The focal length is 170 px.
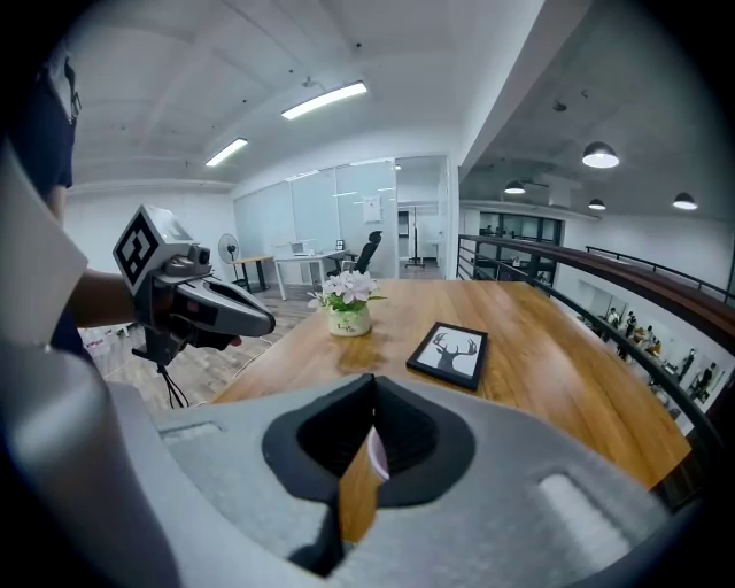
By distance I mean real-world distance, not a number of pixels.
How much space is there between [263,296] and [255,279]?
1.283 m

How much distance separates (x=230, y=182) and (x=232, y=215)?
3.144ft

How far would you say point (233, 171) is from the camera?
3.426 meters

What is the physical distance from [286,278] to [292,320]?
2043mm

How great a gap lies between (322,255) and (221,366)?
6.549 ft

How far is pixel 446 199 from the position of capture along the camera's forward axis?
2.903m

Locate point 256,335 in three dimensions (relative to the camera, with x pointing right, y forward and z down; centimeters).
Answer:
(-12.1, 16.2, 4.8)

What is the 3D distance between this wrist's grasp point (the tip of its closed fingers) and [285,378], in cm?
33.0

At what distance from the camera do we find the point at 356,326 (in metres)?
0.479

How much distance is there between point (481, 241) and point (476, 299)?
1644 millimetres

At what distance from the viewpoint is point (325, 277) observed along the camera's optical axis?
2764mm

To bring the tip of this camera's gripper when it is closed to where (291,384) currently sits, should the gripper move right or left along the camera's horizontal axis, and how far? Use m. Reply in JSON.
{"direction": "left", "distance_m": 0.162}

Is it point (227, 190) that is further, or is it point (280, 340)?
point (227, 190)

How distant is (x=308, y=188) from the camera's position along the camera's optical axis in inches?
127.12

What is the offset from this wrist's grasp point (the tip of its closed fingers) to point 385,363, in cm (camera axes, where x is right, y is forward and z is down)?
(4.1, 27.3, 11.3)

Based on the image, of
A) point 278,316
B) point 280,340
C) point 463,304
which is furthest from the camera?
point 278,316

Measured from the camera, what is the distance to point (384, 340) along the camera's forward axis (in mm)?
465

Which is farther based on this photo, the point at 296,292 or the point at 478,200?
the point at 478,200

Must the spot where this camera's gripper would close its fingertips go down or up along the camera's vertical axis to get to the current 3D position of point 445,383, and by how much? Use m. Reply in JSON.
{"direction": "down", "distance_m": 0.130}

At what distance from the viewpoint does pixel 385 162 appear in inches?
107.08

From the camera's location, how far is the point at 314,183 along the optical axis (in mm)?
3155

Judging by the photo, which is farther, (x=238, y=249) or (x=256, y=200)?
(x=238, y=249)

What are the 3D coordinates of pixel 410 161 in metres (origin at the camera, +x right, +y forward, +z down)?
(0.785, 2.889, -2.544)

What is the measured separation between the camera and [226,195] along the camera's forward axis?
12.355 ft

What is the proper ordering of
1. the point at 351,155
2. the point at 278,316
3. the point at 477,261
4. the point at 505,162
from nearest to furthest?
the point at 477,261
the point at 278,316
the point at 351,155
the point at 505,162

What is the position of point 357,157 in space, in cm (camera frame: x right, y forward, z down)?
(-23.7, 275.7, -248.0)

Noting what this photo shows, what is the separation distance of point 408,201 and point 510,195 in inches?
128.87
